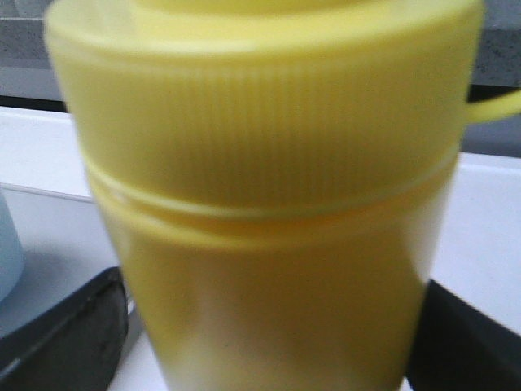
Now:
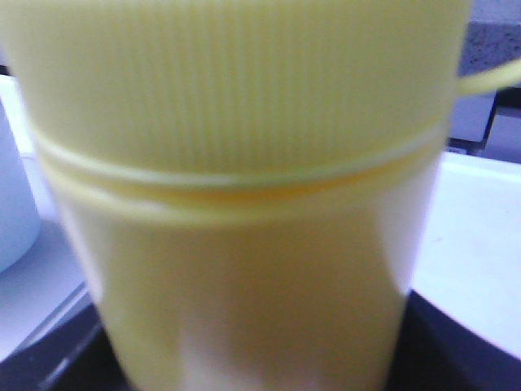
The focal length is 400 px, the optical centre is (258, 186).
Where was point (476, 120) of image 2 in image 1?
hidden
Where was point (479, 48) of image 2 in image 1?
hidden
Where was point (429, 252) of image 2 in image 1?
hidden
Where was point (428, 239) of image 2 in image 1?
hidden
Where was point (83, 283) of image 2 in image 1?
hidden
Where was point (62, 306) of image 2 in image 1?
hidden
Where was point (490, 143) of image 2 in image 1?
hidden
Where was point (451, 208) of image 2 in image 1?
hidden
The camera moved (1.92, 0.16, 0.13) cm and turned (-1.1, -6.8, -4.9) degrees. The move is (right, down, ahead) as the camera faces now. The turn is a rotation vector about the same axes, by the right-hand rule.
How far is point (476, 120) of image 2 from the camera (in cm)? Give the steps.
Match in image 1: hidden, so can't triangulate
Depth ≈ 29.7 cm
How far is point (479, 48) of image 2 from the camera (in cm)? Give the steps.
Match in image 1: hidden, so can't triangulate
Depth ≈ 25.7 cm
